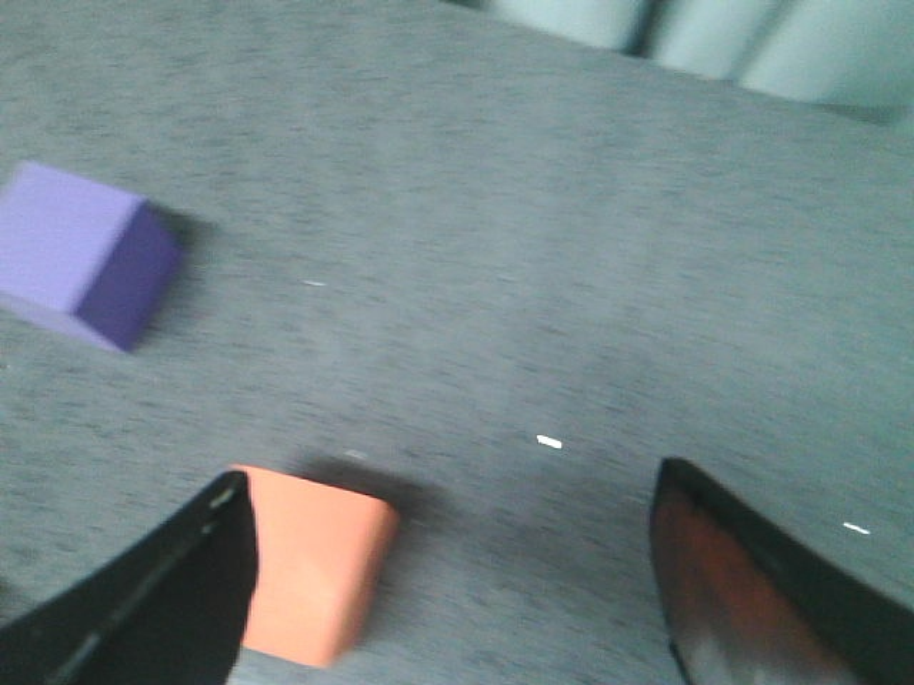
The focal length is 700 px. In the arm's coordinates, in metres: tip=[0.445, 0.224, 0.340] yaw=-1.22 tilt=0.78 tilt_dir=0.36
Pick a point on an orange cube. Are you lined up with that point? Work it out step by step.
Orange cube: at (324, 535)
Spot straight below the gripper: (474, 595)
Gap right in the picture ≈ -0.055 m
Gap up in the picture ≈ 0.019 m
Picture right, in the arm's axes = (cos(yaw), sin(yaw)) = (cos(-1.22), sin(-1.22)) = (0.344, -0.939)
Picture up, in the arm's axes = (-sin(yaw), cos(yaw)) = (0.939, 0.344)
Move = gap right × picture right + gap up × picture up = -0.055 × (0.344, -0.939) + 0.019 × (0.939, 0.344) = (-0.001, 0.058) m
Target = tip + move = (0.445, 0.224) + (-0.001, 0.058) = (0.444, 0.282) m
Length of the move = √((-0.001)² + 0.058²) = 0.058 m
Lined up (within 0.02 m)? 0.058 ≥ 0.02, so no
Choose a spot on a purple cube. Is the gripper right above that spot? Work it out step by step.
Purple cube: at (90, 257)
Spot straight below the gripper: (474, 595)
Gap right in the picture ≈ -0.160 m
Gap up in the picture ≈ 0.134 m
Picture right, in the arm's axes = (cos(yaw), sin(yaw)) = (cos(-1.22), sin(-1.22)) = (0.344, -0.939)
Picture up, in the arm's axes = (-sin(yaw), cos(yaw)) = (0.939, 0.344)
Move = gap right × picture right + gap up × picture up = -0.160 × (0.344, -0.939) + 0.134 × (0.939, 0.344) = (0.071, 0.196) m
Target = tip + move = (0.445, 0.224) + (0.071, 0.196) = (0.516, 0.420) m
Length of the move = √(0.071² + 0.196²) = 0.208 m
Lined up (within 0.02 m)? 0.208 ≥ 0.02, so no
